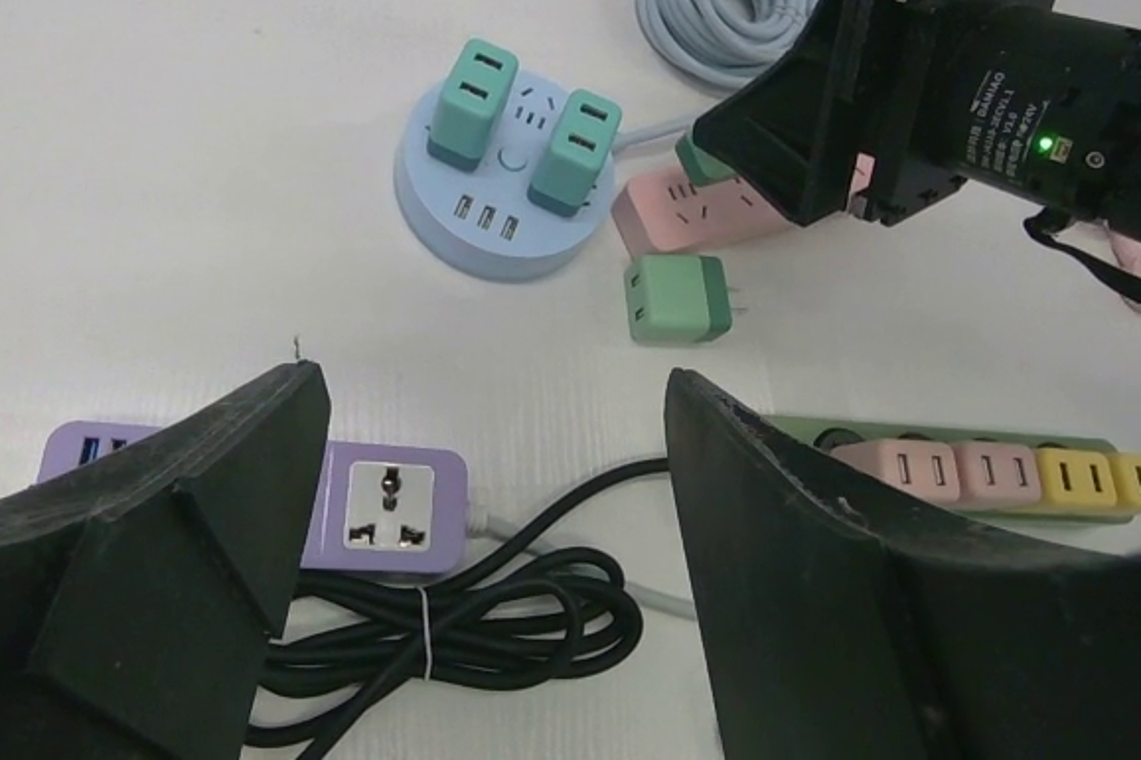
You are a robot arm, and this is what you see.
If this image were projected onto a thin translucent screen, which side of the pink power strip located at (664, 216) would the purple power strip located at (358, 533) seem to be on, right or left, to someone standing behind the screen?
Right.

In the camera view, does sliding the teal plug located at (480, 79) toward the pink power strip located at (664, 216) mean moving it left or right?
Right.

